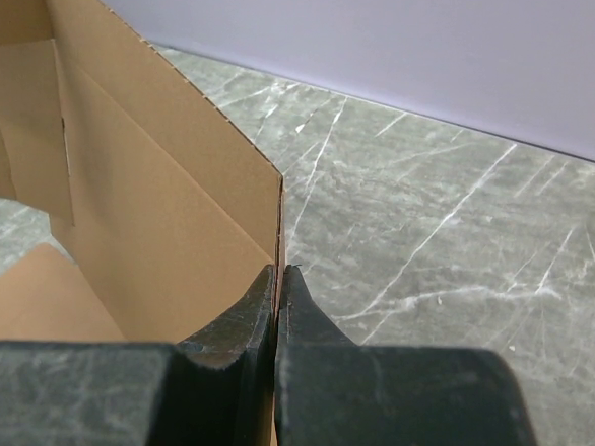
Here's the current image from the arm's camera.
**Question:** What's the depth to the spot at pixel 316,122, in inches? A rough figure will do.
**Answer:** That's 23 inches.

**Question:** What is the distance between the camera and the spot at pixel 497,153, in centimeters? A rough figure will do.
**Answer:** 51 centimeters.

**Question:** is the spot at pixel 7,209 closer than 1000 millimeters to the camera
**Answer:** Yes

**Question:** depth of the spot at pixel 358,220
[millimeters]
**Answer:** Its depth is about 475 millimeters.

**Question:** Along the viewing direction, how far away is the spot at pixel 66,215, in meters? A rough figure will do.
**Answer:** Estimated at 0.40 meters.

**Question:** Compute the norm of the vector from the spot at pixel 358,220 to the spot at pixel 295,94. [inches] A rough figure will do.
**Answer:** Around 10 inches.

